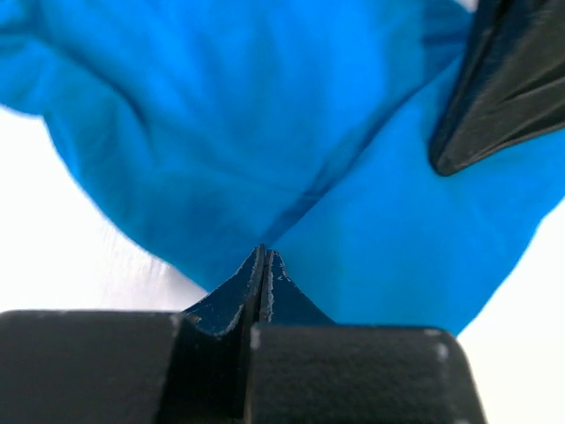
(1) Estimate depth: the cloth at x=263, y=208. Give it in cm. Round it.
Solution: Estimated at 17cm.
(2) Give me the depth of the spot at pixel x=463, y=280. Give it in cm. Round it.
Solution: Depth: 18cm.
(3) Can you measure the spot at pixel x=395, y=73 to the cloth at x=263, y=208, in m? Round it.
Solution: Close to 0.10m.
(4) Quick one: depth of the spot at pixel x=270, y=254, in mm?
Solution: Its depth is about 134mm.
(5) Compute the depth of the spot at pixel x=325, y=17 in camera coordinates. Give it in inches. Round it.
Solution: About 7in.
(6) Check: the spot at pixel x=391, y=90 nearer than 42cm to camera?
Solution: Yes
